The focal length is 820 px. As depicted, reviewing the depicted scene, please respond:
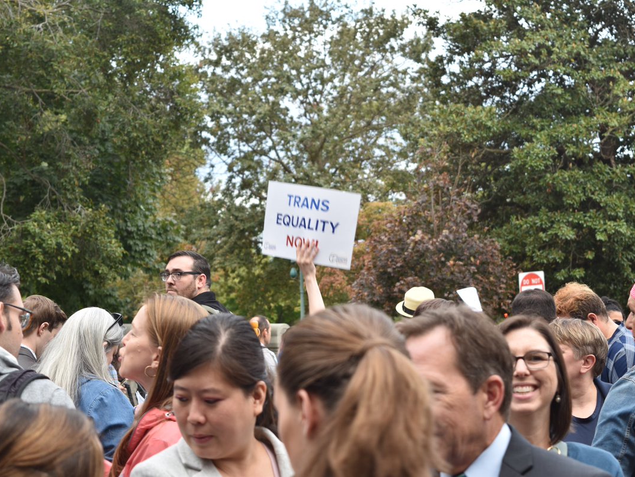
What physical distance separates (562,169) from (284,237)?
16237 millimetres

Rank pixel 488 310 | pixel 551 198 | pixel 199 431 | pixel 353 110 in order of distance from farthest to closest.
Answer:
pixel 353 110 → pixel 551 198 → pixel 488 310 → pixel 199 431

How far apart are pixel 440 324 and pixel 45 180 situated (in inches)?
749

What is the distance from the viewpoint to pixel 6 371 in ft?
11.8

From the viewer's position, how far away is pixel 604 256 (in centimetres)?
2035

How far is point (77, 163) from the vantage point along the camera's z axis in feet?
65.3

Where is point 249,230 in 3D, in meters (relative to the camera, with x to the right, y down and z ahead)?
(-2.74, -0.34, 33.12)

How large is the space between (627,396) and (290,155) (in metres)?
29.3

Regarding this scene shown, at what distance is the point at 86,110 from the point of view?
20013 millimetres

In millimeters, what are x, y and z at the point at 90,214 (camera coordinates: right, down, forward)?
(-5391, -580, 19558)

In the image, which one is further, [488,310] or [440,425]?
[488,310]

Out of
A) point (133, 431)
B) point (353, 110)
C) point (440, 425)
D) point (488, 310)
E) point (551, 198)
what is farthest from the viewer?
point (353, 110)

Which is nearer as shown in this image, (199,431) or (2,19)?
(199,431)

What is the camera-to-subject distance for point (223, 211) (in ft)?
110

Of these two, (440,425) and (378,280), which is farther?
(378,280)

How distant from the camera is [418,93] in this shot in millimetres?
33021

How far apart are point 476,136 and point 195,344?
1882 centimetres

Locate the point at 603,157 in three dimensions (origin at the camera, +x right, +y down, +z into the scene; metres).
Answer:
(7.25, -2.06, 20.75)

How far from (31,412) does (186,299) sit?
65.5 inches

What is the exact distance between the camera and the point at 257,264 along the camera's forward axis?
34153 millimetres

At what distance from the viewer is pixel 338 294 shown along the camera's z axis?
35.6m

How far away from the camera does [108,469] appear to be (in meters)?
3.81

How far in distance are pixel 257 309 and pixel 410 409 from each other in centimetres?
3587
